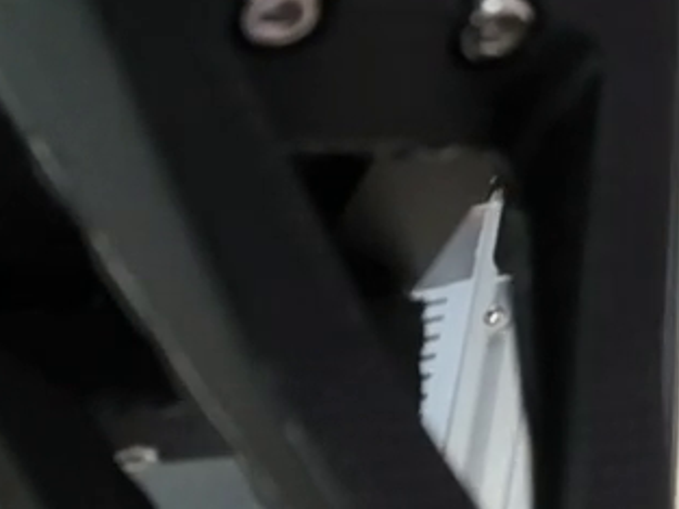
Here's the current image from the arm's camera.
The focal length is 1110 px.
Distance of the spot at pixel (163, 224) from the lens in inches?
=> roughly 3.1 inches
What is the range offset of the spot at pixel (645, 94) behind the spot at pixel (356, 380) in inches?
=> roughly 0.8 inches
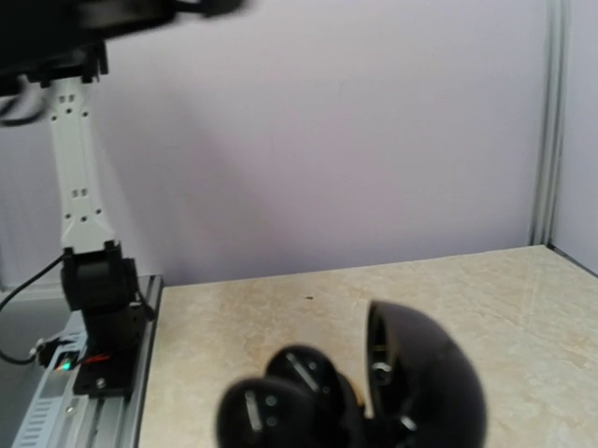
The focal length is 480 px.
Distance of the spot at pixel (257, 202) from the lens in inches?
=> roughly 31.0 inches
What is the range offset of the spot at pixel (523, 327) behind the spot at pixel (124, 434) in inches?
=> roughly 6.1 inches
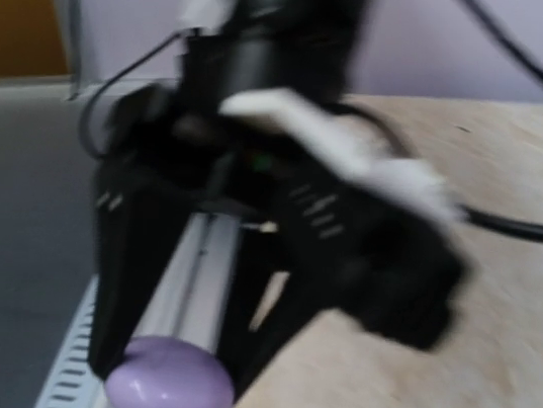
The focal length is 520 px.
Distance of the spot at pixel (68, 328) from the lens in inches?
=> roughly 14.7 inches
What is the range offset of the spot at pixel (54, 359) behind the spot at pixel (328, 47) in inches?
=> roughly 6.4 inches
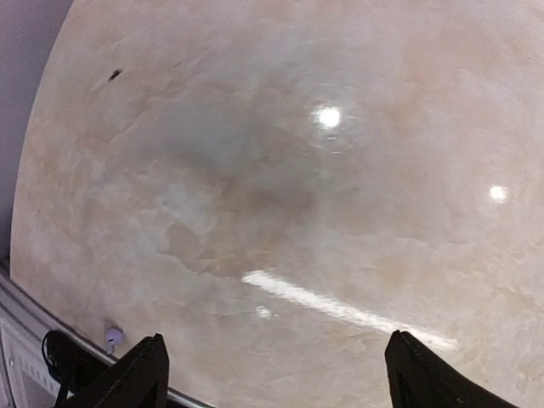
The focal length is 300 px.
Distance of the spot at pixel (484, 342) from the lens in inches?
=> roughly 7.0 inches
